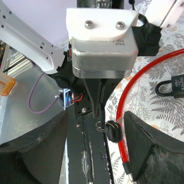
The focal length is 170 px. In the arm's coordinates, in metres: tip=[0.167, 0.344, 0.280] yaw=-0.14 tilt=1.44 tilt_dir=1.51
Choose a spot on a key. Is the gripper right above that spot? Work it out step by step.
Key: pixel (112, 131)
Where the gripper would land: (159, 159)
Error right in the image ≈ -0.019 m
Error up in the image ≈ 0.010 m
Image right, in the arm's axes = (cos(yaw), sin(yaw)) = (cos(-0.14), sin(-0.14)) = (0.990, -0.140)
Image up, in the arm's axes = (-sin(yaw), cos(yaw)) = (0.140, 0.990)
Move = error right * image right + error up * image up = -0.019 * (0.990, -0.140) + 0.010 * (0.140, 0.990) = (-0.017, 0.013) m
Goal = tip + move = (0.167, 0.344) + (-0.017, 0.013) = (0.150, 0.357) m
Distance to move = sqrt((-0.017)^2 + 0.013^2) = 0.021 m
Lined up (within 0.02 m)? 0.021 >= 0.02, so no
